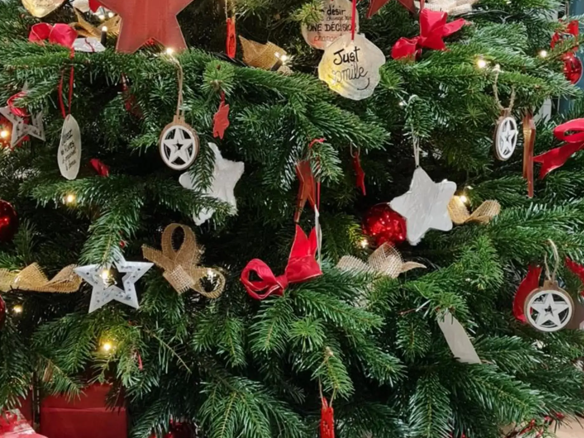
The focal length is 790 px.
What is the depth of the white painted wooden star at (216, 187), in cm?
94.0
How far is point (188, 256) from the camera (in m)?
0.964
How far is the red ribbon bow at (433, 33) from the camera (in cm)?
105.5
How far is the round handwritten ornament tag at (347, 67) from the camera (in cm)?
93.3
